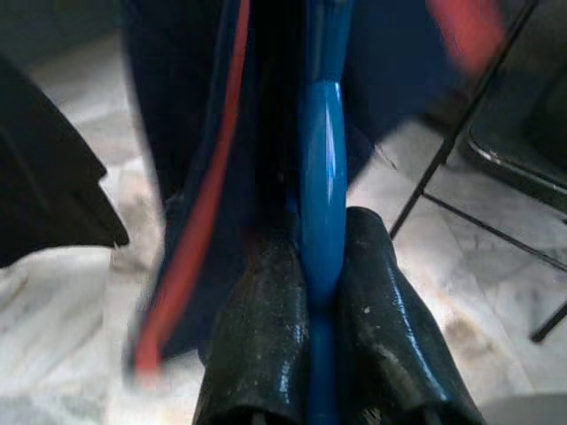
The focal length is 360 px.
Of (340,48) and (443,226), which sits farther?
(443,226)

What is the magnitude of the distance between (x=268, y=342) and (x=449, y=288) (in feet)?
3.153

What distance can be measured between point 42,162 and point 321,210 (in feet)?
1.505

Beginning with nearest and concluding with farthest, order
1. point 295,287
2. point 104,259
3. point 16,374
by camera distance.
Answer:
point 295,287 < point 16,374 < point 104,259

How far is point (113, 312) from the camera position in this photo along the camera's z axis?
814 mm

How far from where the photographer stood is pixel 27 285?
0.831 metres

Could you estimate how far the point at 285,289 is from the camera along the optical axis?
0.063m

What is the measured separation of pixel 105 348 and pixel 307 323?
85.1cm

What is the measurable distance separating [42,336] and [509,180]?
3.271ft

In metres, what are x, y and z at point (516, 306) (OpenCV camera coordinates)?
(0.585, 0.236, 0.883)

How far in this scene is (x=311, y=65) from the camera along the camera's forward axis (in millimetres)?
78

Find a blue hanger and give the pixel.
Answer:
(323, 177)

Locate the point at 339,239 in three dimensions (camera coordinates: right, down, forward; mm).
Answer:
(11, 5, 71)

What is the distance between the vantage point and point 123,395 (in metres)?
0.717

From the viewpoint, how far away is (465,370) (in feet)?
2.594

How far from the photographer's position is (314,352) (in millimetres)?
67

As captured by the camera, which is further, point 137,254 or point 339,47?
point 137,254

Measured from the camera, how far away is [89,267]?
0.871 meters
